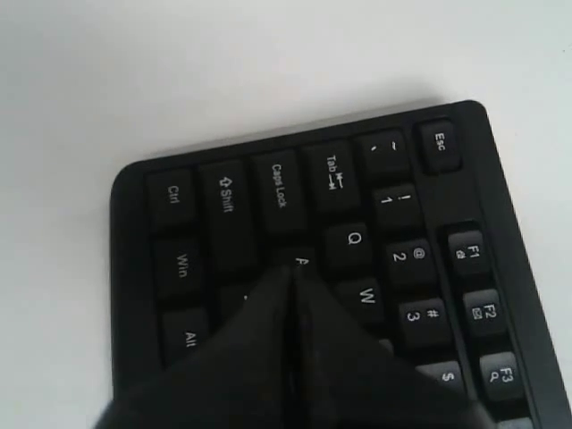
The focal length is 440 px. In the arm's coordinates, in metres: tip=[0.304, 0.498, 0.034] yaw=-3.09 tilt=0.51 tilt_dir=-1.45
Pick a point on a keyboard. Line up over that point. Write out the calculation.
Keyboard: pixel (394, 203)
Spot straight below the gripper: (291, 305)
Offset right in the picture ≈ 0.034 m
Offset up in the picture ≈ 0.035 m
Picture right, in the arm's axes = (cos(yaw), sin(yaw)) = (cos(-3.09), sin(-3.09)) = (-0.999, -0.052)
Picture up, in the arm's axes = (-sin(yaw), cos(yaw)) = (0.052, -0.999)
Move = offset right × picture right + offset up × picture up = 0.034 × (-0.999, -0.052) + 0.035 × (0.052, -0.999) = (-0.032, -0.037) m
Target = tip + move = (0.304, 0.498) + (-0.032, -0.037) = (0.272, 0.461) m
Distance to move = √((-0.032)² + (-0.037)²) = 0.049 m
Lined up before the move (within 0.02 m)? 0.049 ≥ 0.02, so no
